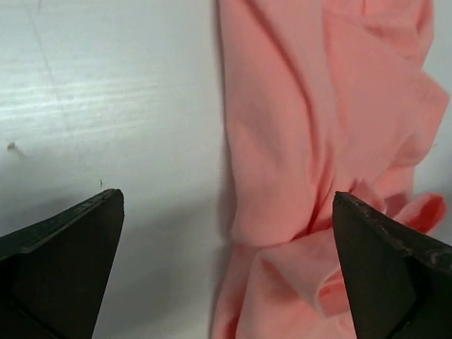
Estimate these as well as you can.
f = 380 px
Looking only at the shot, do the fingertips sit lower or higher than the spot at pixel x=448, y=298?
Higher.
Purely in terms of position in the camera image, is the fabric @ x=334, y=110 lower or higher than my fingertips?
Higher.
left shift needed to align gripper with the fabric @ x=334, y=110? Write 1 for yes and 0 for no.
0
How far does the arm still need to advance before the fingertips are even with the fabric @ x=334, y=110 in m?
0.104 metres.
